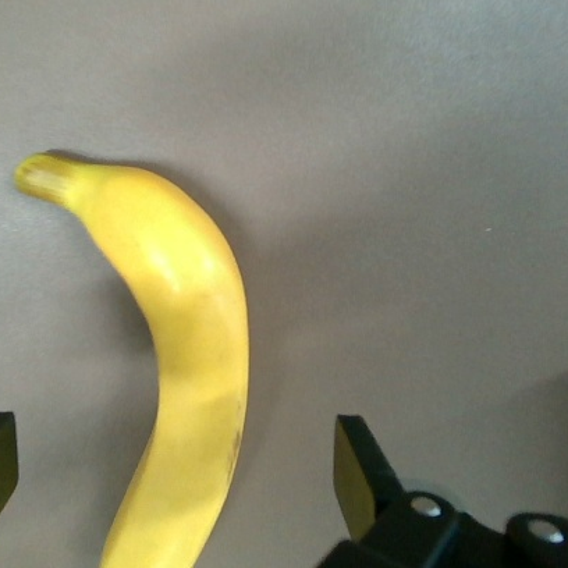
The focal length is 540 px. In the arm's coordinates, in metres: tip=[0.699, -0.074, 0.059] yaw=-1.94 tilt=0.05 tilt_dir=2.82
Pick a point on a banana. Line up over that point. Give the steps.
Banana: at (177, 345)
Where the gripper would land: (179, 406)
Gap right in the picture: about 0.000 m
Gap up in the picture: about 0.022 m
Picture right, in the arm's axes = (cos(yaw), sin(yaw)) = (cos(-1.94), sin(-1.94)) = (-0.361, -0.933)
Picture up, in the arm's axes = (-sin(yaw), cos(yaw)) = (0.933, -0.361)
Move = gap right * picture right + gap up * picture up = 0.000 * (-0.361, -0.933) + 0.022 * (0.933, -0.361) = (0.021, -0.008) m
Target = tip + move = (0.699, -0.074) + (0.021, -0.008) = (0.720, -0.082) m
Distance to move = sqrt(0.021^2 + (-0.008)^2) = 0.022 m
Lined up already (within 0.02 m)? 0.022 >= 0.02, so no
